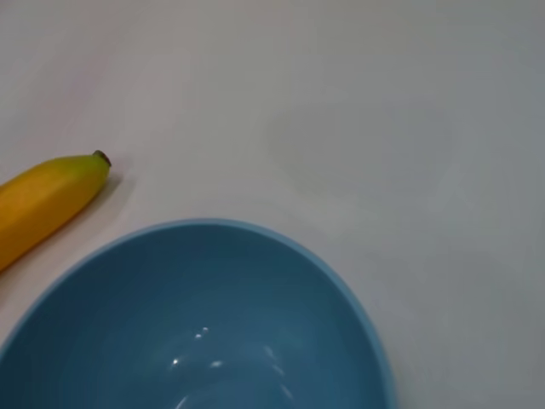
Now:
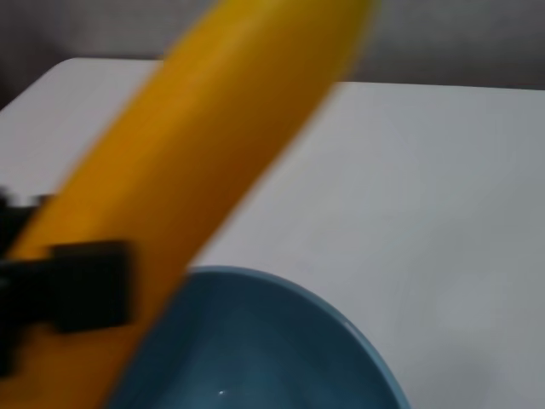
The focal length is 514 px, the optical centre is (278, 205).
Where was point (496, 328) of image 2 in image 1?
[410, 168]
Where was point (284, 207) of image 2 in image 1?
[191, 65]
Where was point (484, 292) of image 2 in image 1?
[401, 134]
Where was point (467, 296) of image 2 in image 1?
[382, 139]
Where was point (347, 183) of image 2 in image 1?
[260, 33]
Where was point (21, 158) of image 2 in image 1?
out of view
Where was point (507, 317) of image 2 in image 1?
[422, 156]
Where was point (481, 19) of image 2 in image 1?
out of view
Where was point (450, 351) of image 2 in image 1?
[363, 195]
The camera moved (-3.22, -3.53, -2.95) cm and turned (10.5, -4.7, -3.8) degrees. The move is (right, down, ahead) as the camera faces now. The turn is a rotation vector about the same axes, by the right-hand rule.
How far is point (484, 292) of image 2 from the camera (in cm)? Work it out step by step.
Match in image 1: (401, 134)
Lens distortion: small
With the camera's turn undone = (401, 134) rotated by (-10.5, 4.7, 3.8) degrees = (447, 238)
Shift in y = 238 - 292 = -54 px
Pixels from centre = 238 - 205 = 33 px
Depth = (focal length * move down - pixels from centre * move ahead) / shift = (514 * (-3.53) - 33 * (-2.95)) / (-54) = (-1814.42 - (-97.35)) / (-54) = -1717.07 / (-54) = 31.8 cm
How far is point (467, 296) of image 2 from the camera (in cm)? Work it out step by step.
Match in image 1: (382, 139)
Lens distortion: small
With the camera's turn undone = (382, 139) rotated by (-10.5, 4.7, 3.8) degrees = (427, 242)
Shift in y = 242 - 296 = -54 px
Pixels from centre = 242 - 205 = 37 px
Depth = (focal length * move down - pixels from centre * move ahead) / shift = (514 * (-3.53) - 37 * (-2.95)) / (-54) = (-1814.42 - (-109.15)) / (-54) = -1705.27 / (-54) = 31.6 cm
